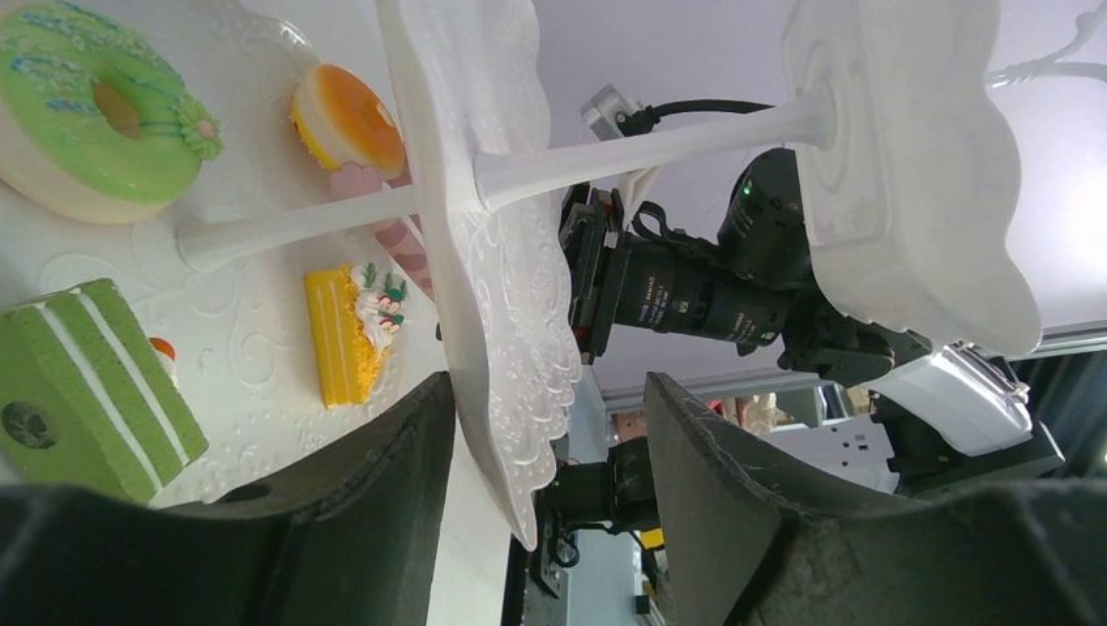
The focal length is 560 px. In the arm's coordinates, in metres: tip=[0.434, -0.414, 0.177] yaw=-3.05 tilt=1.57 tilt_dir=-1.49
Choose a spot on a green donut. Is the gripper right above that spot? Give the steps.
Green donut: pixel (52, 144)
Spot straight below the gripper: (197, 447)
Error right in the picture ≈ -0.079 m
Error up in the picture ≈ 0.058 m
Picture right, in the arm's axes = (cos(yaw), sin(yaw)) = (cos(-3.05), sin(-3.05)) = (-0.996, -0.091)
Picture up, in the arm's axes = (-sin(yaw), cos(yaw)) = (0.091, -0.996)
Move = error right · picture right + error up · picture up = -0.079 · (-0.996, -0.091) + 0.058 · (0.091, -0.996) = (0.084, -0.051) m
New position = tip + move = (0.434, -0.414) + (0.084, -0.051) = (0.518, -0.465) m
Length of the move = √(0.084² + (-0.051)²) = 0.098 m
Lined up (within 0.02 m)? 0.098 ≥ 0.02, so no
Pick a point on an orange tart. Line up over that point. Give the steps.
Orange tart: pixel (341, 118)
Spot straight below the gripper: (197, 447)
Error right in the picture ≈ -0.001 m
Error up in the picture ≈ 0.189 m
Picture right, in the arm's axes = (cos(yaw), sin(yaw)) = (cos(-3.05), sin(-3.05)) = (-0.996, -0.091)
Picture up, in the arm's axes = (-sin(yaw), cos(yaw)) = (0.091, -0.996)
Move = error right · picture right + error up · picture up = -0.001 · (-0.996, -0.091) + 0.189 · (0.091, -0.996) = (0.018, -0.188) m
New position = tip + move = (0.434, -0.414) + (0.018, -0.188) = (0.452, -0.602) m
Length of the move = √(0.018² + (-0.188)²) = 0.189 m
Lined up before the move (within 0.02 m)? 0.189 ≥ 0.02, so no
